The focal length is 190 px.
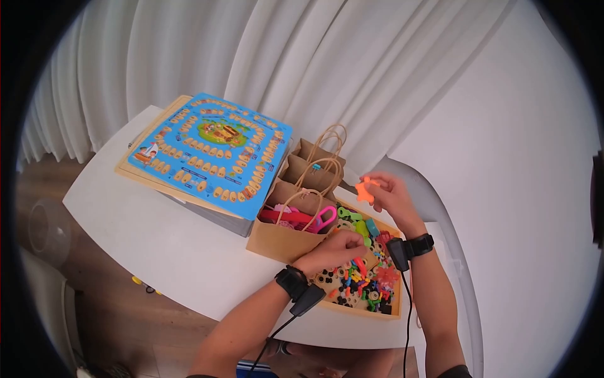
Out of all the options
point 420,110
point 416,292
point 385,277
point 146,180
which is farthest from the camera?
point 420,110

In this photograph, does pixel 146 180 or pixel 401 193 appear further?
pixel 401 193

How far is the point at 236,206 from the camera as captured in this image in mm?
296

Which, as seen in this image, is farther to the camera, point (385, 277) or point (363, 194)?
point (385, 277)

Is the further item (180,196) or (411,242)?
(411,242)

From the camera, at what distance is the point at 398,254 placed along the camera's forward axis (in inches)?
13.37

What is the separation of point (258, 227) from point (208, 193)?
0.099 metres

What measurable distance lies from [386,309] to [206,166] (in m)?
0.548

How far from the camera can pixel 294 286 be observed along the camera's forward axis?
310 millimetres

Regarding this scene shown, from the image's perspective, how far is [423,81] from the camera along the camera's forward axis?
668mm

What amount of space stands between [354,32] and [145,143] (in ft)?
2.422

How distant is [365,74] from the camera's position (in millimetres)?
650

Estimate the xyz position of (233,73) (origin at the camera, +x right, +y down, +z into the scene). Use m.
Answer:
(-0.281, -0.465, 0.562)

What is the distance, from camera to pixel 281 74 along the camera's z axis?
0.622m

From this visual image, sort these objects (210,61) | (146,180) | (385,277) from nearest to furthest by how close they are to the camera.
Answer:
(146,180) < (385,277) < (210,61)

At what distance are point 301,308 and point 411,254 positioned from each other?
0.233m

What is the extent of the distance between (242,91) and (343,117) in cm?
45.3

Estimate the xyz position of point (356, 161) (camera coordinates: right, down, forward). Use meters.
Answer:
(0.277, -0.228, 1.129)

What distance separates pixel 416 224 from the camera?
330mm

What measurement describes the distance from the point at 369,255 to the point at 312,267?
0.235m

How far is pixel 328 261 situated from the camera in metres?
0.339

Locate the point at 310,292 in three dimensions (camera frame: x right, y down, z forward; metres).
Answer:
(0.001, 0.167, 0.321)

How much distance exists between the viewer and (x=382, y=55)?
572mm
